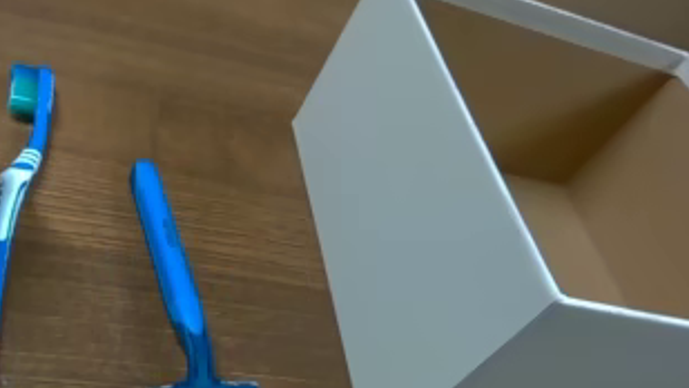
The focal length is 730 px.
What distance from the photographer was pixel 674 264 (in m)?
0.389

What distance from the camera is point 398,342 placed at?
260 mm

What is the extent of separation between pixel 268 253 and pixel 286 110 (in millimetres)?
104

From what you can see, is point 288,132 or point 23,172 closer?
point 23,172

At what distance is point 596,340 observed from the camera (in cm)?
21.8

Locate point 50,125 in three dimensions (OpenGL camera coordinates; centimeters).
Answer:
(-12.8, 3.0, -30.0)

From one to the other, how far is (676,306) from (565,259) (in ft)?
0.185

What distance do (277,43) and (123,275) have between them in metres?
0.208

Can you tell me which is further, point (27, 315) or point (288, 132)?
point (288, 132)

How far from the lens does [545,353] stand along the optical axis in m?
0.220

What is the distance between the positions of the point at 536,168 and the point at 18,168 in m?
0.294

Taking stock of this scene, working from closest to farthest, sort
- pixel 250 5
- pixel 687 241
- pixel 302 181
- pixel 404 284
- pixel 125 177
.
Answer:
pixel 404 284 < pixel 125 177 < pixel 302 181 < pixel 687 241 < pixel 250 5

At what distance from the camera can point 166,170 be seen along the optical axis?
1.034ft

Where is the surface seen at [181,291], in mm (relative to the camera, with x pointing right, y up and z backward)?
(-60, -35, -259)

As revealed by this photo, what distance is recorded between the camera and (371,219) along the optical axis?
0.291m

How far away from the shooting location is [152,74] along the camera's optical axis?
356 millimetres

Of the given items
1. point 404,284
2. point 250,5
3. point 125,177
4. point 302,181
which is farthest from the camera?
point 250,5

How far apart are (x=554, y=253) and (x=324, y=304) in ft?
0.525

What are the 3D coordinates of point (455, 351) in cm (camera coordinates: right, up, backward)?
(3.3, -4.9, -23.1)

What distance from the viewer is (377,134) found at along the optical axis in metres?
0.299

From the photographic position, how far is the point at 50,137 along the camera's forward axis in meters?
0.296

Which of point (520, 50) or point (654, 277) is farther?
point (654, 277)

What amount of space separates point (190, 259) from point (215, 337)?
36mm
